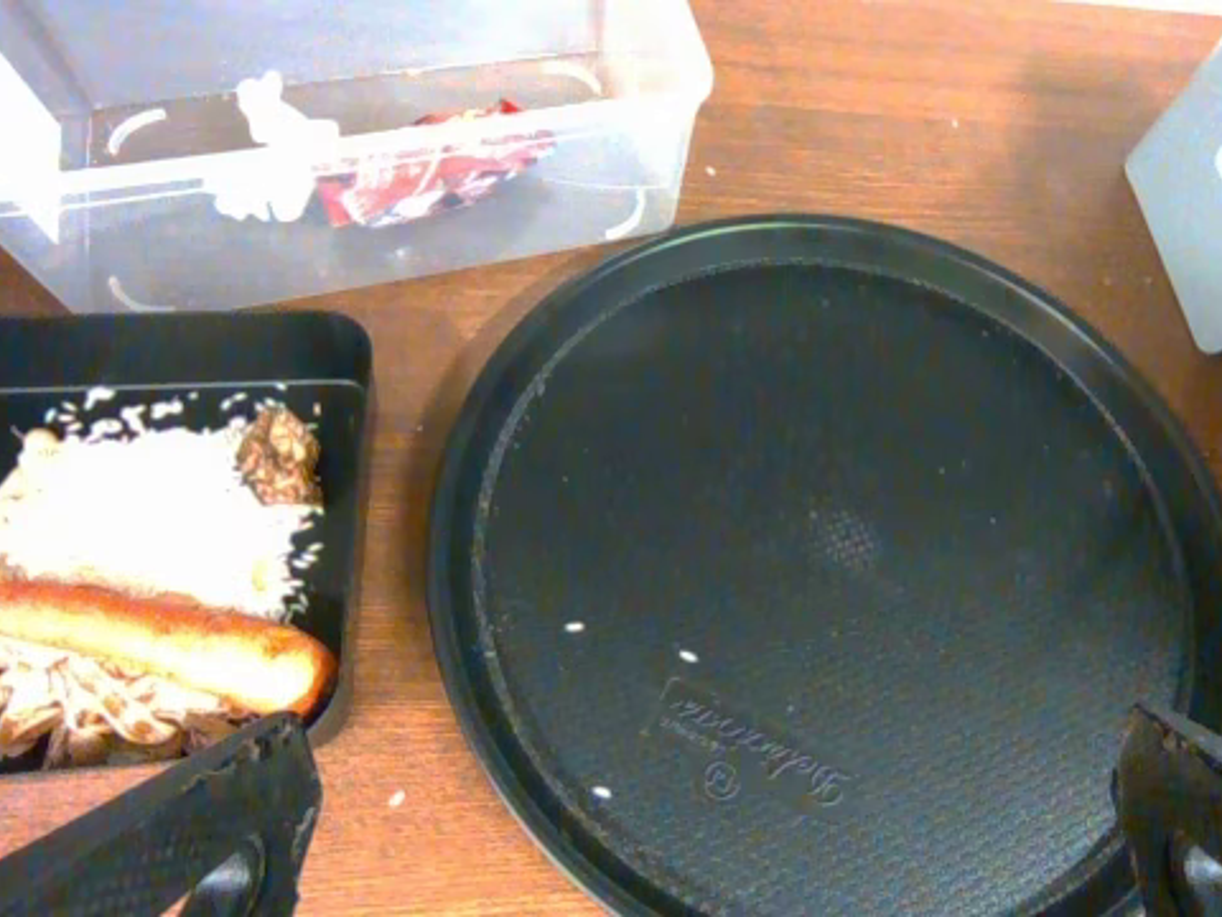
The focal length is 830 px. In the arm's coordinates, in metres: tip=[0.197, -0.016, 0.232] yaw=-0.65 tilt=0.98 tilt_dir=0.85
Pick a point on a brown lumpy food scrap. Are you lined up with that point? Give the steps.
Brown lumpy food scrap: pixel (276, 457)
Where the gripper would land if lowered vertically: (640, 872)
Offset right in the picture ≈ -0.168 m
Offset up in the picture ≈ 0.158 m
Picture right, in the arm's axes = (cos(yaw), sin(yaw)) = (cos(-0.65), sin(-0.65)) = (0.796, -0.605)
Picture up, in the arm's axes = (-sin(yaw), cos(yaw)) = (0.605, 0.796)
Move = offset right × picture right + offset up × picture up = -0.168 × (0.796, -0.605) + 0.158 × (0.605, 0.796) = (-0.038, 0.227) m
Goal = tip + move = (0.197, -0.016) + (-0.038, 0.227) = (0.159, 0.211) m
Length of the move = √((-0.038)² + 0.227²) = 0.230 m
Lined up (within 0.02 m)? 0.230 ≥ 0.02, so no
